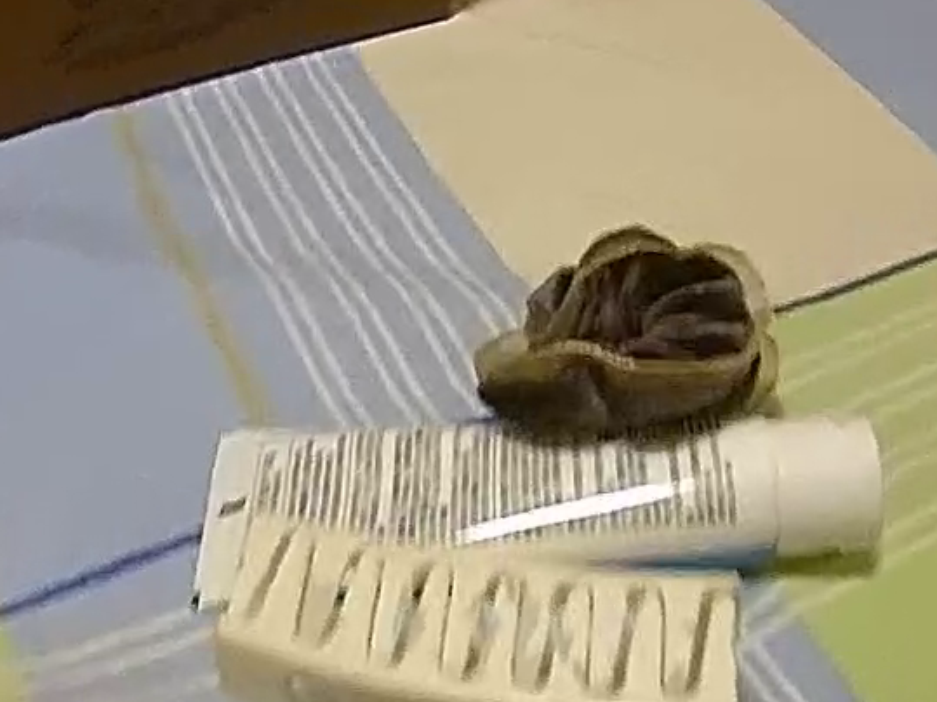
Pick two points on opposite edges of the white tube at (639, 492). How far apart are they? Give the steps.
Real span: about 14.0 cm
Edges: (203, 523), (881, 476)
Apparent span = sqrt((881 - 203)^2 + (523 - 476)^2) = 680 px
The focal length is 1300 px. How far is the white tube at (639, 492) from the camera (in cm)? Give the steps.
Distance = focal length * real span / apparent span = 1300 * 14.0 / 680 = 26.8 cm
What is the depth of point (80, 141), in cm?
35.4
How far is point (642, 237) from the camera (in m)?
0.258
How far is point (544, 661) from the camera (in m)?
0.204
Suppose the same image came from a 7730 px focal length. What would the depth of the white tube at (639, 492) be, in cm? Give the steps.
Distance = focal length * real span / apparent span = 7730 * 14.0 / 680 = 159.1 cm
